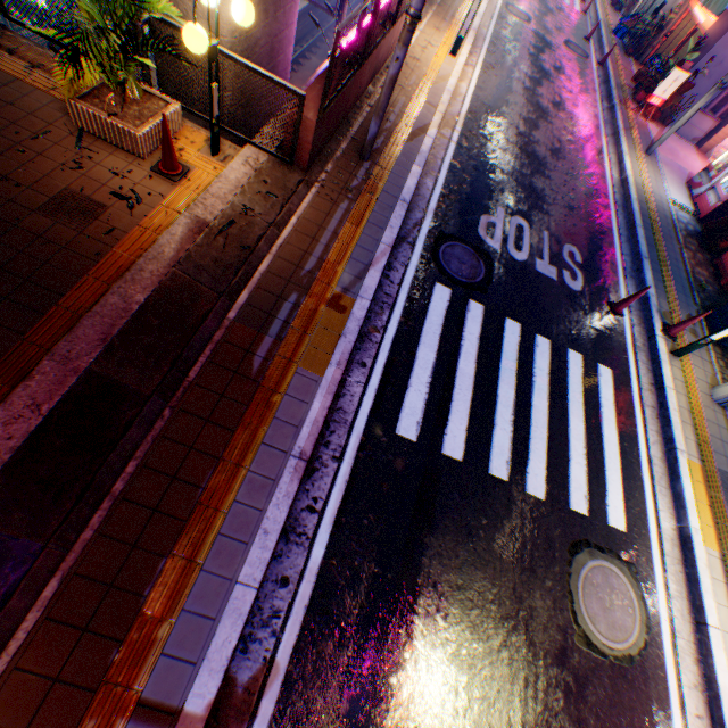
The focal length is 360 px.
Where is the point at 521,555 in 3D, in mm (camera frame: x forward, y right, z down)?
(5008, 2167, 2637)

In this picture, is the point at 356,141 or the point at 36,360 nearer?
the point at 36,360

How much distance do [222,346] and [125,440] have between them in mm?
1523

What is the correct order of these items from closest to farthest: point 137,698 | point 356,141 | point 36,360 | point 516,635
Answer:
1. point 137,698
2. point 36,360
3. point 516,635
4. point 356,141

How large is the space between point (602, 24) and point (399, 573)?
29787 millimetres

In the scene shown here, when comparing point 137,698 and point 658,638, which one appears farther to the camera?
point 658,638

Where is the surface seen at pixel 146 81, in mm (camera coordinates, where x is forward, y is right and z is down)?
(5645, -3378, -4383)

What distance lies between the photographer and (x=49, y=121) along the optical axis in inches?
205

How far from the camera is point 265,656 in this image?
11.9 feet

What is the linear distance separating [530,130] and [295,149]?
29.9ft

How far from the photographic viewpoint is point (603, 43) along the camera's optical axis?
18.5 meters

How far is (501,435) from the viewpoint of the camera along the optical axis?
19.0 ft

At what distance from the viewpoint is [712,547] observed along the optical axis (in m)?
5.89

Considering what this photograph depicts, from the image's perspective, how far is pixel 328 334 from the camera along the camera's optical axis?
17.5 feet

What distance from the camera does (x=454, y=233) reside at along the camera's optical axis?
7762 millimetres

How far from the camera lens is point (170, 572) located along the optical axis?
3.53m

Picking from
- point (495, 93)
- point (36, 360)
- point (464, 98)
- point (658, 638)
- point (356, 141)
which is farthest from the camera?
point (495, 93)

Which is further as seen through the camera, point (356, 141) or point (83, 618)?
point (356, 141)

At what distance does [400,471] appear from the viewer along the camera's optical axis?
4.99m

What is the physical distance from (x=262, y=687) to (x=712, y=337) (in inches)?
379

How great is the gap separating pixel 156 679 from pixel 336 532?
6.68 ft

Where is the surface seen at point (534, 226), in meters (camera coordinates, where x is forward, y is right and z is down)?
(8.91, 4.16, -3.36)

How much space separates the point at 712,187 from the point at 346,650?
655 inches
